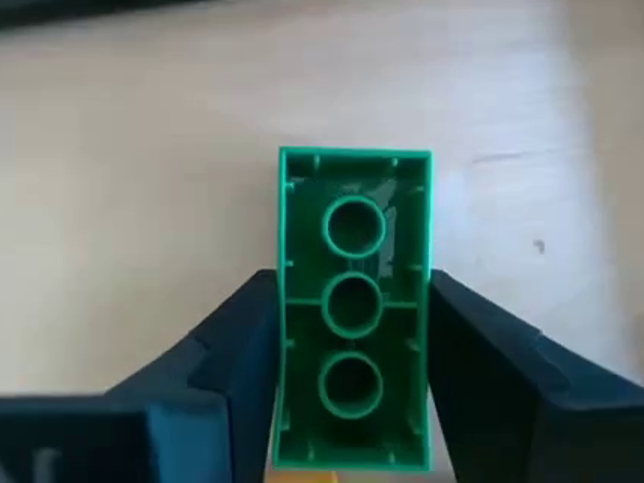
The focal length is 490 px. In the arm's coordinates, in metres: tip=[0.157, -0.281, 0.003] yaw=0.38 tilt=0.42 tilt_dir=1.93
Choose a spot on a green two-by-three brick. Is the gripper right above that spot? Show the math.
Green two-by-three brick: at (352, 310)
Spot straight below the gripper: (349, 290)
Offset right in the image ≈ -0.001 m
Offset up in the image ≈ -0.002 m
Image right, in the arm's axes = (cos(yaw), sin(yaw)) = (cos(0.38), sin(0.38)) = (0.929, 0.371)
Image up, in the arm's axes = (-sin(yaw), cos(yaw)) = (-0.371, 0.929)
Move = offset right × image right + offset up × image up = -0.001 × (0.929, 0.371) + (-0.002) × (-0.371, 0.929) = (0.000, -0.002) m
New position = tip + move = (0.157, -0.281) + (0.000, -0.002) = (0.157, -0.283) m
Distance to move = √(0.000² + (-0.002)²) = 0.002 m
Lined up (within 0.02 m)? 0.002 < 0.02, so yes
